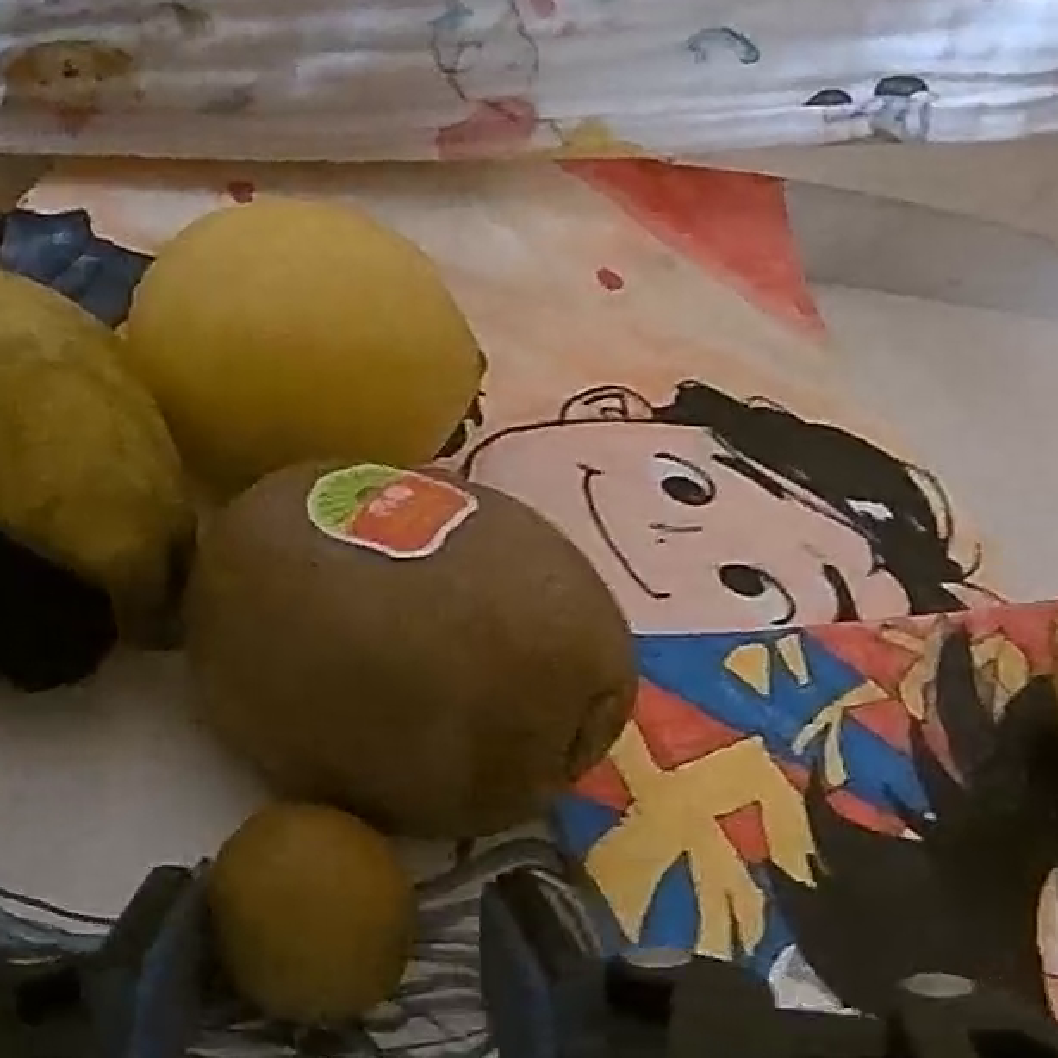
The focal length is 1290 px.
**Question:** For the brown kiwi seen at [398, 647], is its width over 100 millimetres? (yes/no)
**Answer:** no

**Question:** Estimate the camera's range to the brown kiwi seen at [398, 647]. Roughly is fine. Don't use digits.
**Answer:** one hundred fifty-eight millimetres

